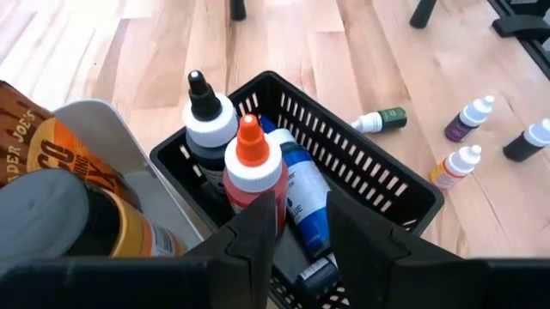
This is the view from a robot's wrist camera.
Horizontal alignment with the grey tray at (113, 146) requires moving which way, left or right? Looks like left.
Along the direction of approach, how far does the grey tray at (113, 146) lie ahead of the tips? Looks like 9 cm.
